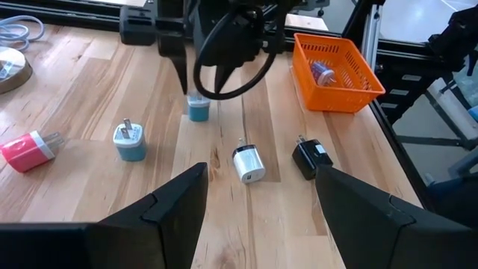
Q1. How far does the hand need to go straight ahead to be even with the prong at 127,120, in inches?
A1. 6.0

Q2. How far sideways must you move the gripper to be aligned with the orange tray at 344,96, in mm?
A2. 143 to the right

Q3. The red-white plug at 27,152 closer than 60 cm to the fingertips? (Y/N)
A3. Y

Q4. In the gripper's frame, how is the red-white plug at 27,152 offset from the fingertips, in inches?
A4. 9.1 to the left, 1.7 down, 5.1 forward

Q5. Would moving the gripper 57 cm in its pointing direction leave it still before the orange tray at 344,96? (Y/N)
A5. N

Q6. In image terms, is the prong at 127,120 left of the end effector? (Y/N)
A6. Y

